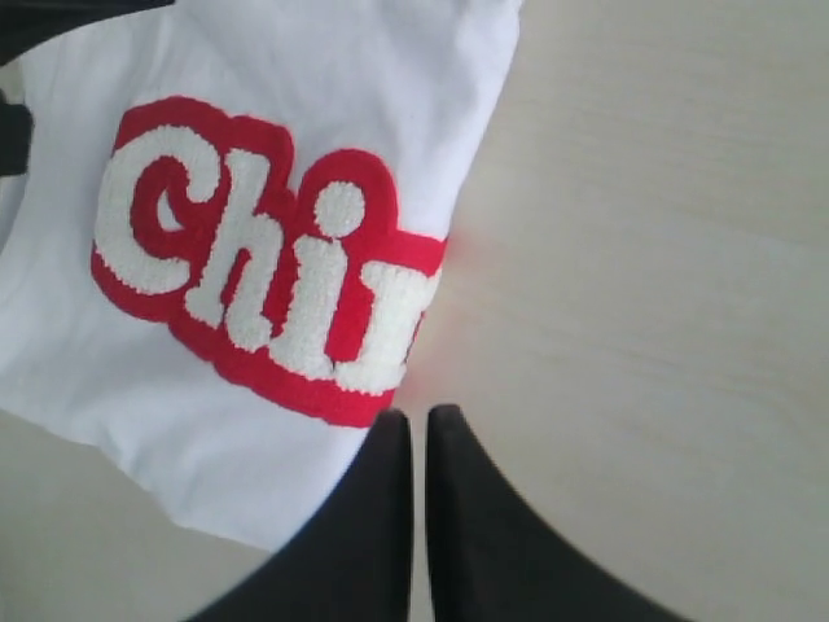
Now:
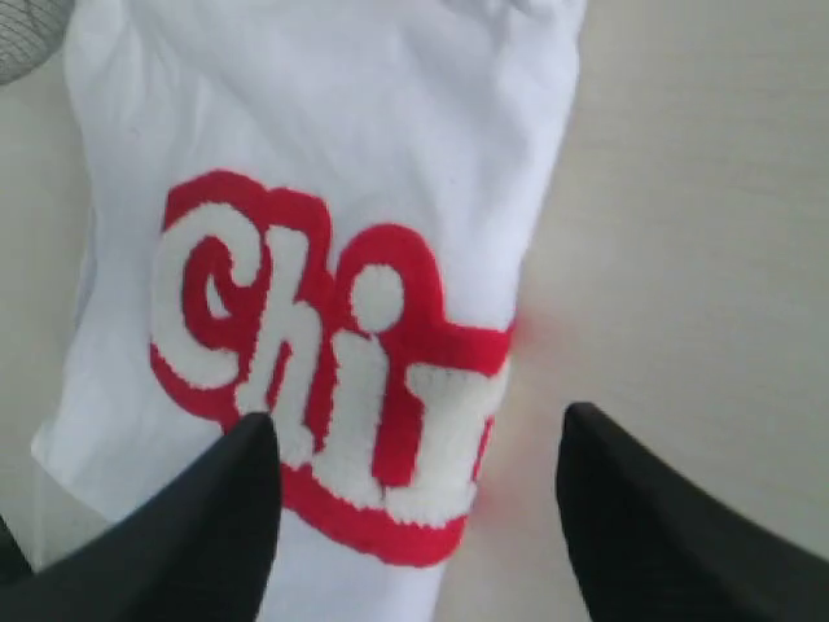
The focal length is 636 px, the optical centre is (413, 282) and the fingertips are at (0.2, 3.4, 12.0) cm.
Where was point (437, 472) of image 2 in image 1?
[380, 349]
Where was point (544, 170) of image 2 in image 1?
[486, 114]
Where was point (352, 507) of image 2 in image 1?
[305, 379]
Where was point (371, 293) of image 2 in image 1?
[334, 205]
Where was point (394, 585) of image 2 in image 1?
[333, 444]
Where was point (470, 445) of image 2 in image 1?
[407, 330]
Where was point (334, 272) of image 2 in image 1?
[297, 189]
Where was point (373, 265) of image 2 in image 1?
[337, 182]
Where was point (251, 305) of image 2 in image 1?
[207, 218]
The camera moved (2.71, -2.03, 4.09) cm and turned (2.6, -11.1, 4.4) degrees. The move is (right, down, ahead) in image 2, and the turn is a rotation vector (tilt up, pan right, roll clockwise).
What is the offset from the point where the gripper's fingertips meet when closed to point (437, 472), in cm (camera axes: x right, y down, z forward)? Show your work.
Match in image 1: (380, 349)
Lens distortion: small
With the camera's turn undone = (380, 349) rotated by (-2.6, 11.1, -4.4) degrees = (510, 377)
Parallax in y = 377 − 472 = -95 px
Pixels from centre = 377 − 282 = 95 px
Depth = (focal length × move down − pixels from centre × move ahead) ÷ parallax = (636 × (-2.03) − 95 × 4.09) ÷ (-95) = (-1291.08 − 388.55) ÷ (-95) = -1679.63 ÷ (-95) = 17.7 cm
Right of the camera = (x − centre x) × depth ÷ focal length = (437 − 413) × 17.7 ÷ 636 = 0.7 cm
Down from the camera = (y − centre y) × depth ÷ focal length = (472 − 282) × 17.7 ÷ 636 = 5.3 cm
From the fingertips = (right, down, depth) − fingertips = (0.7, 5.3, 17.7) − (0.2, 3.4, 12.0) = (0.5, 1.9, 5.7) cm
Is that point where the fingertips would close? no
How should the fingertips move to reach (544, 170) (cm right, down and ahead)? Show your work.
Match in image 1: (486, 114)
Lens distortion: small
With the camera's turn undone = (486, 114) rotated by (-2.6, 11.1, -4.4) degrees = (601, 128)
Parallax in x = 601 − 544 = 57 px
Pixels from centre = 601 − 413 = 188 px
Depth = (focal length × move right − pixels from centre × move ahead) ÷ parallax = (636 × 2.71 − 188 × 4.09) ÷ 57 = (1723.56 − 768.92) ÷ 57 = 954.64 ÷ 57 = 16.7 cm
Right of the camera = (x − centre x) × depth ÷ focal length = (544 − 413) × 16.7 ÷ 636 = 3.4 cm
Down from the camera = (y − centre y) × depth ÷ focal length = (170 − 282) × 16.7 ÷ 636 = -2.9 cm
From the fingertips = (right, down, depth) − fingertips = (3.4, -2.9, 16.7) − (0.2, 3.4, 12.0) = (3.2, -6.3, 4.7) cm
Is that point where the fingertips would close? no
